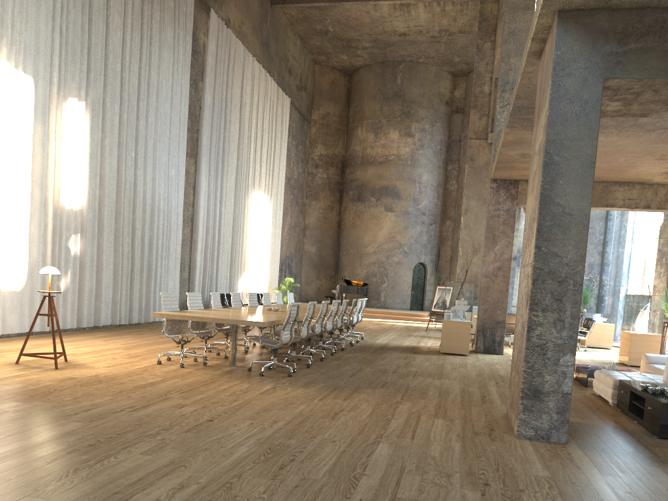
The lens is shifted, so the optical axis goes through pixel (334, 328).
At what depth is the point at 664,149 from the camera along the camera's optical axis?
9.28 metres

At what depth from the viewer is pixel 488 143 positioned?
19152 millimetres

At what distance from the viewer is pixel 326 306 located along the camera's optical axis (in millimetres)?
9930

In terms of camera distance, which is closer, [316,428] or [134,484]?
[134,484]

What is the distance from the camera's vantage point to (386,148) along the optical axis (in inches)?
1035

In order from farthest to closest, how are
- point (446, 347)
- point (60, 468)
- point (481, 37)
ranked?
point (481, 37) > point (446, 347) > point (60, 468)

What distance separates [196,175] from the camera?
16154 millimetres

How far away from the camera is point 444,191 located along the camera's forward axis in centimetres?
2764

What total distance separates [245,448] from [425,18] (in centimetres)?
2181

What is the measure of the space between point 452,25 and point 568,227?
2026cm

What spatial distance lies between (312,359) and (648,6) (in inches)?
262

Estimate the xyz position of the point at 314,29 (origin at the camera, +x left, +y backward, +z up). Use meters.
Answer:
(0.78, -23.33, 12.14)

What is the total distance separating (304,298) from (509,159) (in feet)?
58.8

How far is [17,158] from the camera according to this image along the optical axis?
953 centimetres

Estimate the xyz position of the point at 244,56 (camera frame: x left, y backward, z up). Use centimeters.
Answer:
(287, -1836, 870)

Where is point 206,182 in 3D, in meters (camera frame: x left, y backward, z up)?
(3.66, -16.45, 4.18)

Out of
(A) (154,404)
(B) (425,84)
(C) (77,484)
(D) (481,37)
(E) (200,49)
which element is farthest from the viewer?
(B) (425,84)

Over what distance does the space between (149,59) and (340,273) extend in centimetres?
1621

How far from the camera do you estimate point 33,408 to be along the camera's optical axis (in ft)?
17.1

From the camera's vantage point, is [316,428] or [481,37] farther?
[481,37]

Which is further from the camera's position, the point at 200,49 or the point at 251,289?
the point at 251,289

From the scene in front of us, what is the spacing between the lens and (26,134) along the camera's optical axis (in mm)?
9672

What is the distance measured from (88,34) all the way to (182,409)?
9117 millimetres
